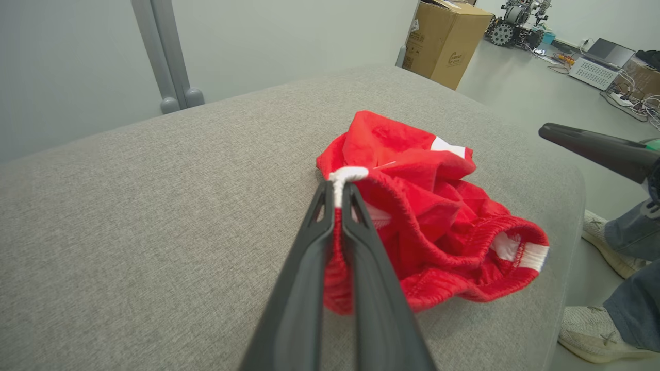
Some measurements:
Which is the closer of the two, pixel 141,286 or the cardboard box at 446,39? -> Pixel 141,286
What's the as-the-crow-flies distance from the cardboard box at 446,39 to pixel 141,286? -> Approximately 1166 mm
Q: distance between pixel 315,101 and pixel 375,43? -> Approximately 695 mm
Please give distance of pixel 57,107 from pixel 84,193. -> Approximately 371 mm
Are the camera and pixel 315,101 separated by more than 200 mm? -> Yes
